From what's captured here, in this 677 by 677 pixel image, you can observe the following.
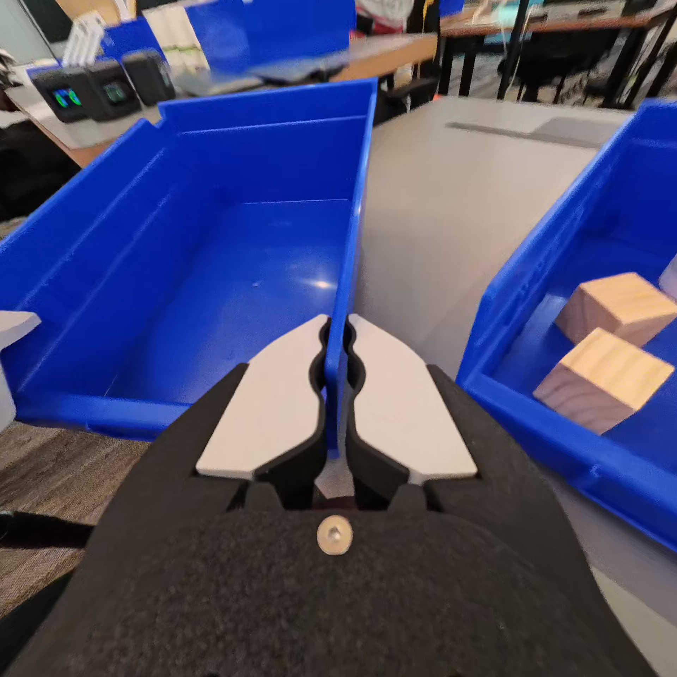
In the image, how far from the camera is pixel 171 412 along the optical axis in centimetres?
13.7

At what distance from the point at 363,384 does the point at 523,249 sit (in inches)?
4.19

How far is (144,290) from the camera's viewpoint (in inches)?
9.94

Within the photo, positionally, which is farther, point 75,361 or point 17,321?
point 75,361

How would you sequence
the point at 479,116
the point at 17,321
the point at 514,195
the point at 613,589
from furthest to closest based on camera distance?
the point at 479,116, the point at 514,195, the point at 17,321, the point at 613,589

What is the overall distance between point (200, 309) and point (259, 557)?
0.814 feet

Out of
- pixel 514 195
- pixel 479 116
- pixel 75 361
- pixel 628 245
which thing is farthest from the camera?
pixel 479 116

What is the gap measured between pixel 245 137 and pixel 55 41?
14.114 feet

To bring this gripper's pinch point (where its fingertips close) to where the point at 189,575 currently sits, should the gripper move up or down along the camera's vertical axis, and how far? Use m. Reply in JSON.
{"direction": "down", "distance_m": 0.046}

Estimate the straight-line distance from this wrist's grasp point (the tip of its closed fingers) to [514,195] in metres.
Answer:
0.35

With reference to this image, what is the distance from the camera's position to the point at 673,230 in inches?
9.96

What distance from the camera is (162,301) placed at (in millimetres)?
268

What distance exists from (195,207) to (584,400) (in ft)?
1.23

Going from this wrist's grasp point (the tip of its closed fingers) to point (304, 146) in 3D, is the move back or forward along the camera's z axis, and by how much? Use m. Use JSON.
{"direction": "forward", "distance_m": 0.142}

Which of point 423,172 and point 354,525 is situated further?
point 423,172

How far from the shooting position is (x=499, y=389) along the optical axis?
14.5cm

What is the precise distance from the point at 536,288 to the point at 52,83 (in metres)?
0.71

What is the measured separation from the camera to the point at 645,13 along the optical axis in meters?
1.37

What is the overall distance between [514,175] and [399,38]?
52.7cm

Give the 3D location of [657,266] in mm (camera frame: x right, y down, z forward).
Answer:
(286, -65, 255)

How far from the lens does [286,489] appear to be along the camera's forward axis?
0.07 metres

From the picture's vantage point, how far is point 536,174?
38.6 centimetres

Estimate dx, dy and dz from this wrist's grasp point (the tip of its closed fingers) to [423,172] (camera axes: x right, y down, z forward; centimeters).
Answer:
(12.9, -23.9, 28.4)

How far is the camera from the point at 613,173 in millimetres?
252

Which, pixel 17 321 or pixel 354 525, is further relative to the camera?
pixel 17 321

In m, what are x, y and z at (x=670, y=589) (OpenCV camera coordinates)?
(0.151, 0.114, 0.129)

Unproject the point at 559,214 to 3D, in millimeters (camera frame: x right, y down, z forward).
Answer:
(118, -67, 152)
